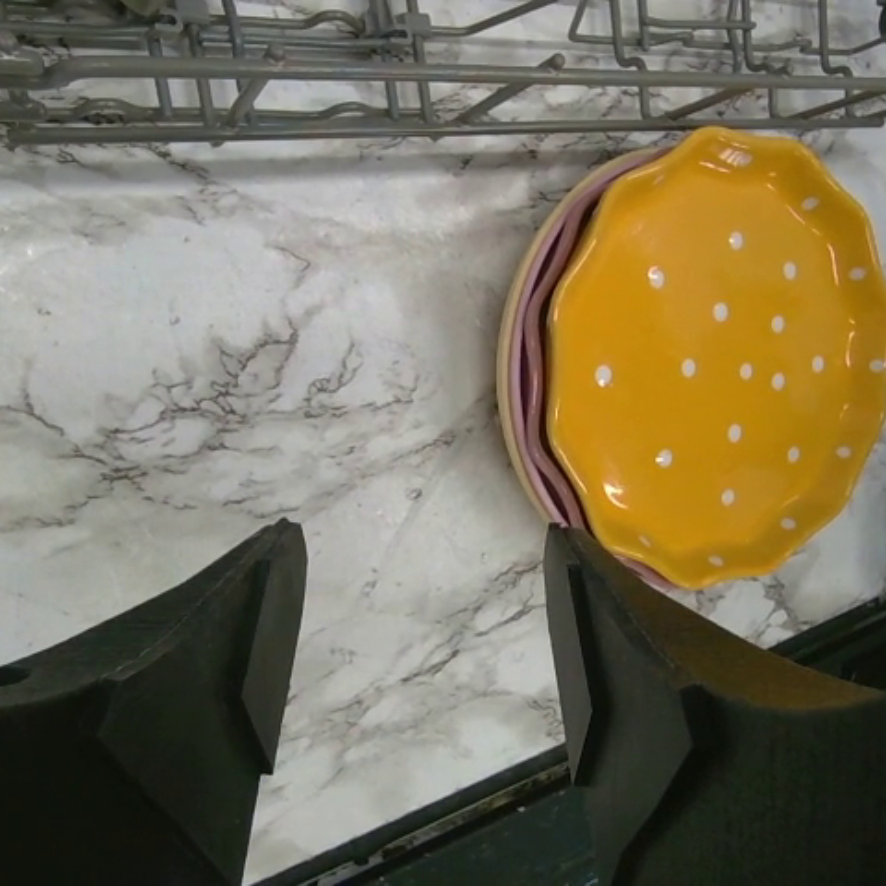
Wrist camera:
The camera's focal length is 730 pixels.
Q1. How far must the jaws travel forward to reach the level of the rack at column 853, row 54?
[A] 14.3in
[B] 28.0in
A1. A

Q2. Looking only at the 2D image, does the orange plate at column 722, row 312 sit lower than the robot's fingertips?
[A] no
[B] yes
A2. A

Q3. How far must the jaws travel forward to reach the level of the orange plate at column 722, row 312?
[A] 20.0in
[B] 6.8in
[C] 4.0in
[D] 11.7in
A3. B

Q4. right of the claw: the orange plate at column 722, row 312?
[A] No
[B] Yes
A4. B

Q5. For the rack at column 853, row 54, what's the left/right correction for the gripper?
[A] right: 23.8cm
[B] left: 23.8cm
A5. A

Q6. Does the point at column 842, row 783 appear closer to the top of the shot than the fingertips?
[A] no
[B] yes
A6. A

